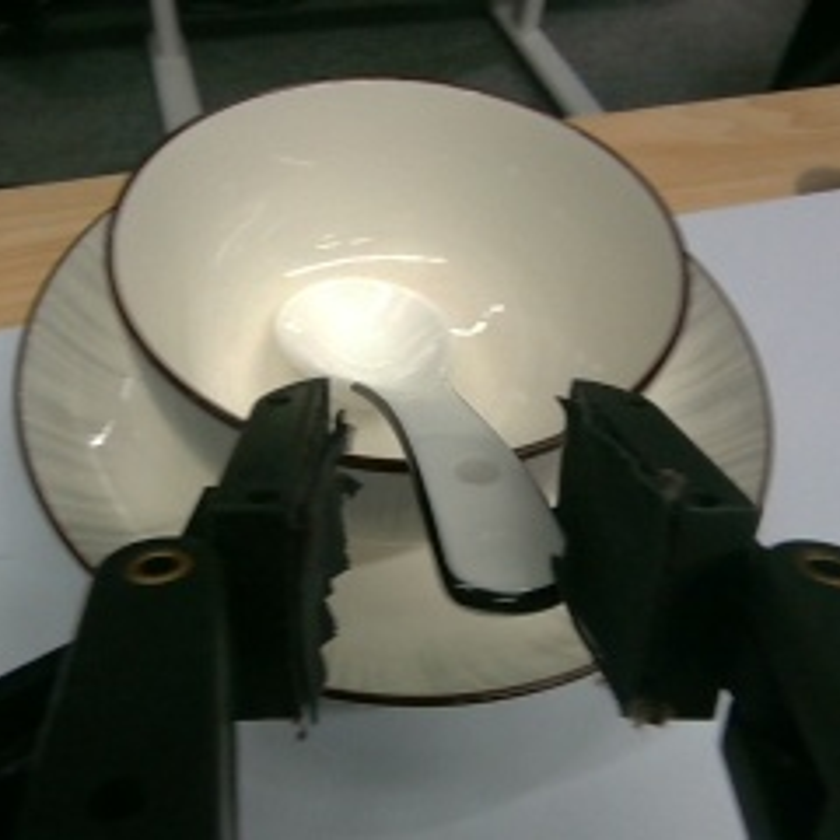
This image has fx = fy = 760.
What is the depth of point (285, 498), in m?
0.076
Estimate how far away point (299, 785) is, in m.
0.154
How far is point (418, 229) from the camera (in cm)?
19.6
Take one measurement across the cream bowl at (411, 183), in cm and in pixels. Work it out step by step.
Actual size: about 11.0 cm
Edges: (114, 230), (685, 290)
Apparent size = sqrt((685 - 114)^2 + (290 - 230)^2) = 574 px
